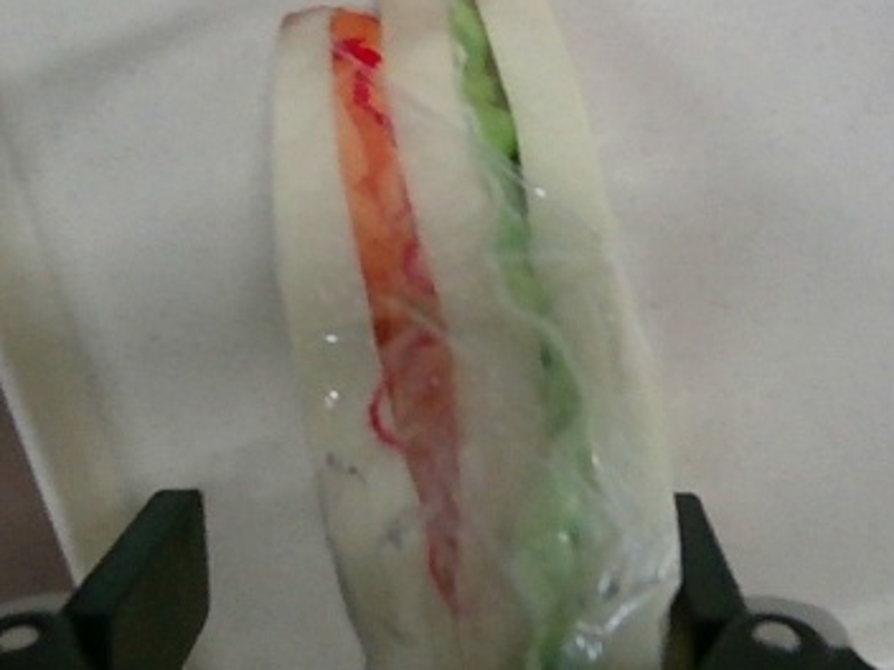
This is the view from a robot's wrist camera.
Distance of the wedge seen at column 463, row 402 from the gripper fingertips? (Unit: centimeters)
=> ~4.6 centimeters
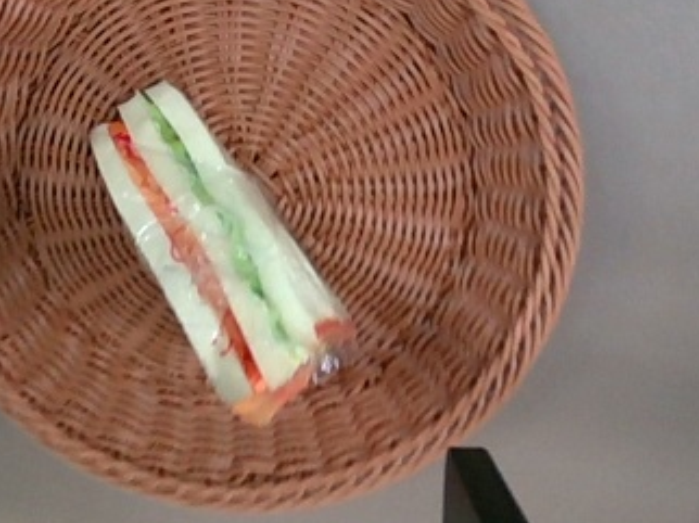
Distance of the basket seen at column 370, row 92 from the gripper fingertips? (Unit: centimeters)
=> ~24.7 centimeters
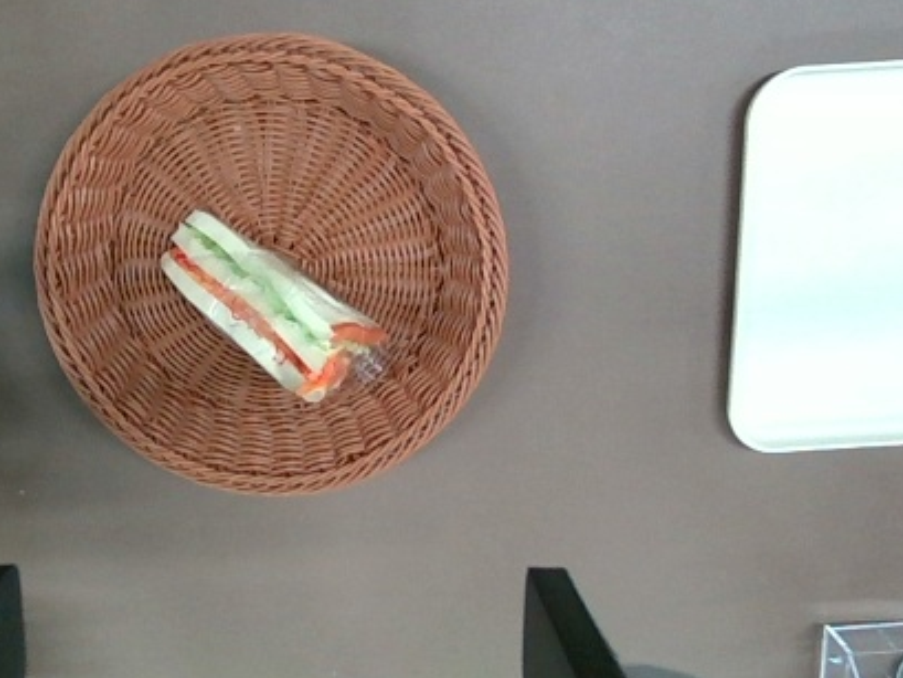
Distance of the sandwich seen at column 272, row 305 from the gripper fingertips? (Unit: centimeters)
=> ~33.2 centimeters
